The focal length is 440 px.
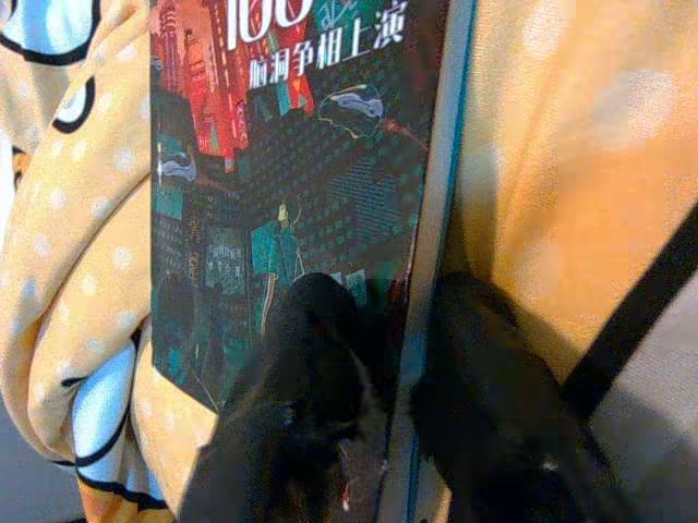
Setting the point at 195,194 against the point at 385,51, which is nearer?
the point at 385,51

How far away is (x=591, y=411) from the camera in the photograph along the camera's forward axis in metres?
0.074

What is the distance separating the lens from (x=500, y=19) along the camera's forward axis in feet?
0.258

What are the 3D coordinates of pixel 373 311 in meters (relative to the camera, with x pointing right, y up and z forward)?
(0.005, -0.011, 0.092)

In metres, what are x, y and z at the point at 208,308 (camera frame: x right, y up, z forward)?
(-0.052, -0.019, 0.163)

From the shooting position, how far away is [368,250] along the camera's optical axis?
0.094 metres

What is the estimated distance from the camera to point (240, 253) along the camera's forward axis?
14.3 cm

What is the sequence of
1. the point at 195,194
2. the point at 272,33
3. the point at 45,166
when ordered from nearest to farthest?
the point at 272,33
the point at 195,194
the point at 45,166

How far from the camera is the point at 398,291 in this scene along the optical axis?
0.287ft

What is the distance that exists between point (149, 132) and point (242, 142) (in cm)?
8.1

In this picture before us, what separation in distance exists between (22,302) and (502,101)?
27.0 centimetres

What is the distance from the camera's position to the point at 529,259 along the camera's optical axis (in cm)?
8.2

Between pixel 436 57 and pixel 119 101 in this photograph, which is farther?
pixel 119 101

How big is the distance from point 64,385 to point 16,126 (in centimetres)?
16.6

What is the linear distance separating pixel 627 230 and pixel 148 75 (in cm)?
18.5

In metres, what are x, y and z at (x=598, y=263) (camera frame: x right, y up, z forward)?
(0.041, -0.001, 0.072)

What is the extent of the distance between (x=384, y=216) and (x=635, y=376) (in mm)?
51

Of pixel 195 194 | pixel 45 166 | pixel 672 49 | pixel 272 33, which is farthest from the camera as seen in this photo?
pixel 45 166

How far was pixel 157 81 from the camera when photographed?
17.3cm

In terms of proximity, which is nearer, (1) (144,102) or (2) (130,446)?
(1) (144,102)

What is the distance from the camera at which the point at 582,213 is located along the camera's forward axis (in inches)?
2.91

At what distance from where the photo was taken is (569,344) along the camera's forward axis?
0.077 m

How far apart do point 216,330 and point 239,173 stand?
2.30 inches
